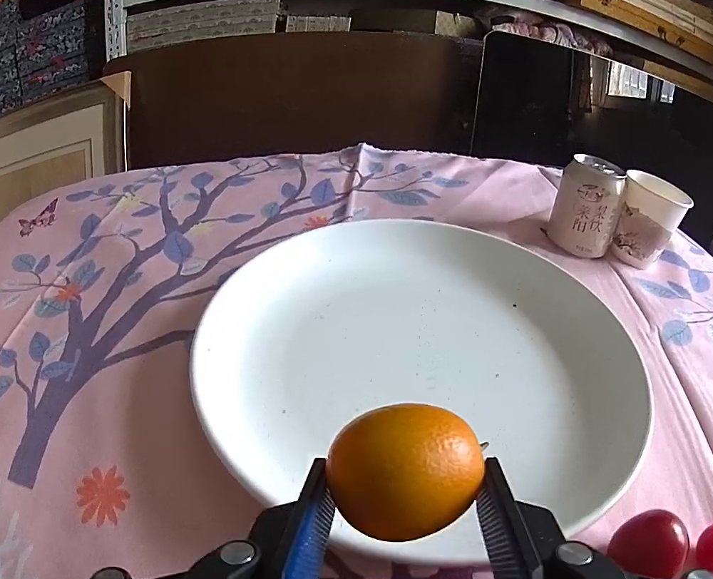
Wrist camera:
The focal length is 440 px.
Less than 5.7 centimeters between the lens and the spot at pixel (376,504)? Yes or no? no
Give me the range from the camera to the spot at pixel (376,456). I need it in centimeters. approximately 9.3 centimeters
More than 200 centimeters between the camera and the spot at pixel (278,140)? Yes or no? no
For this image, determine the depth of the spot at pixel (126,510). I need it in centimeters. approximately 16.9 centimeters
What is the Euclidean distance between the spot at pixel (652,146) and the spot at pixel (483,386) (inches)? approximately 47.7 inches
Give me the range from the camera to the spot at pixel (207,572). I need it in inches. approximately 2.6 inches
